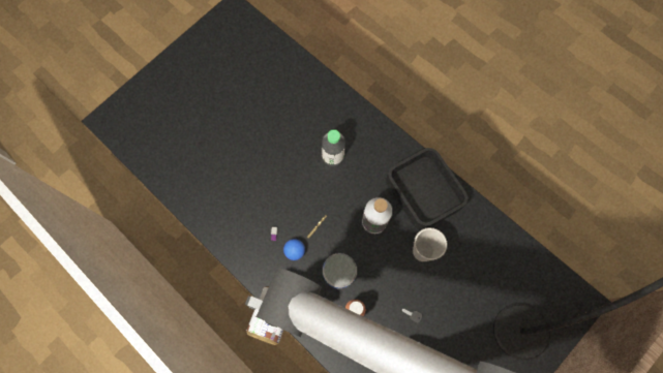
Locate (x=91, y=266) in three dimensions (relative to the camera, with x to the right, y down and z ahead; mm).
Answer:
(-549, 182, 1107)

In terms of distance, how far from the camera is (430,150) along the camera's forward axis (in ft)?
4.30

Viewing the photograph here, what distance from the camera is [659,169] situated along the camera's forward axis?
2.01 m

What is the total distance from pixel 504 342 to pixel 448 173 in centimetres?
43.1

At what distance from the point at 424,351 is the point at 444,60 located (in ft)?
5.61

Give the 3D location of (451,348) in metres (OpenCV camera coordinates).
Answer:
(0.287, 0.391, 1.204)

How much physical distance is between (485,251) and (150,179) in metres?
0.90

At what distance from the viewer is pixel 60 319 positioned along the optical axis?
5.897 ft

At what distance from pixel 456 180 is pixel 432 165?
0.287 feet

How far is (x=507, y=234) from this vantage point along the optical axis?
4.244 ft

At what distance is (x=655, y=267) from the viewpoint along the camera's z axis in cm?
188.6

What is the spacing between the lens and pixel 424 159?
1.35 metres

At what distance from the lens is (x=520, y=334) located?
1.20 m

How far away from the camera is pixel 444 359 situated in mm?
640

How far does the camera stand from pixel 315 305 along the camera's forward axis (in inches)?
29.84

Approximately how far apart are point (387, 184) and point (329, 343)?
662 millimetres

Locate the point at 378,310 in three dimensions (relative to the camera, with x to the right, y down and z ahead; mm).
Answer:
(114, 307, 1229)
